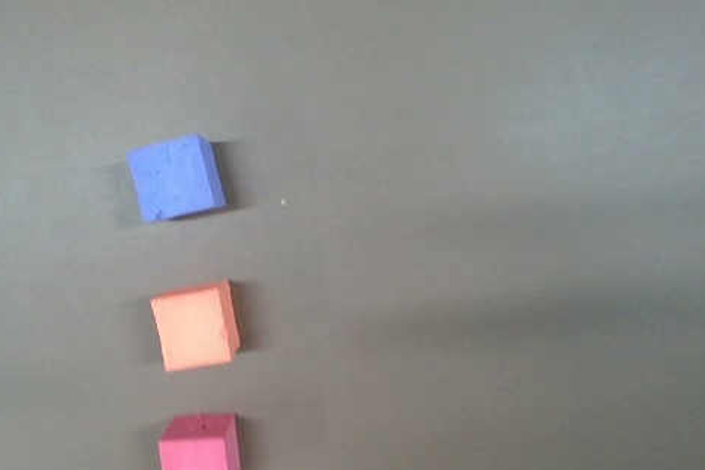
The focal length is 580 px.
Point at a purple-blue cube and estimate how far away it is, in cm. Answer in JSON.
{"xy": [174, 172], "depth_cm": 46.7}
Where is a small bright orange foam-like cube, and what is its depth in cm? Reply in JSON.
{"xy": [198, 330], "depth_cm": 50.0}
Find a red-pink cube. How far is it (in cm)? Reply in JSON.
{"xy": [198, 442], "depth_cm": 50.9}
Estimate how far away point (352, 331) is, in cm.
53.8
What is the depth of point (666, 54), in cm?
47.3
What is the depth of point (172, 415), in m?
0.568
